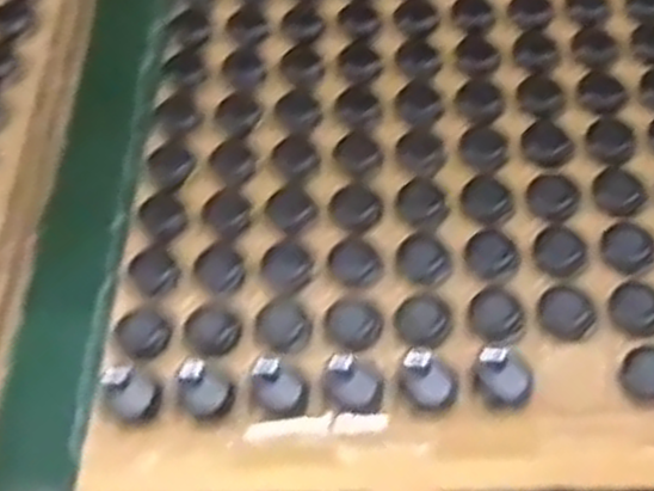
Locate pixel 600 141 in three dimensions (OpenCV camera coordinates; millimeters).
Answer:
(160, -60, 524)

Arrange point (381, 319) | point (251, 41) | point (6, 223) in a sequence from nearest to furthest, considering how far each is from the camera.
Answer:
point (381, 319) < point (6, 223) < point (251, 41)

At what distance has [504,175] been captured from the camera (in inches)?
20.68

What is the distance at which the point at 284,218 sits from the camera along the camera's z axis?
53.7 cm

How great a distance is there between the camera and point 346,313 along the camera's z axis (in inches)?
19.78

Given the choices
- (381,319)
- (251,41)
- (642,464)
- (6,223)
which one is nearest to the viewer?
(642,464)

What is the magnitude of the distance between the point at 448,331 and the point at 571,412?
7.5cm

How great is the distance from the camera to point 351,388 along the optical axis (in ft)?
1.526

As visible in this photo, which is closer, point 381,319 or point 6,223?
point 381,319

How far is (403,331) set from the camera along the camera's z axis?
1.606ft

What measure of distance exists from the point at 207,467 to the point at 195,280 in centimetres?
10.7

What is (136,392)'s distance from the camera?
1.565 ft

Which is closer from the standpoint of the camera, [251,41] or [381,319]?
[381,319]

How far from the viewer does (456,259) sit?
0.503m

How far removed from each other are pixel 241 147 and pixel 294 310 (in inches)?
4.74

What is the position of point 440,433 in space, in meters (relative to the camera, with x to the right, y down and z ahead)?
(0.057, 0.092, 0.461)

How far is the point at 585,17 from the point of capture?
0.578 metres

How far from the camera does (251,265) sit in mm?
525

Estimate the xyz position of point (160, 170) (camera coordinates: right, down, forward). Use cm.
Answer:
(-9.8, -4.6, 56.7)

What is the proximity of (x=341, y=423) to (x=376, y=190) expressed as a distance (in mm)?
140

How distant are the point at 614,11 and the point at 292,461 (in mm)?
345

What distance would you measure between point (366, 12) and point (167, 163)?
16.6cm
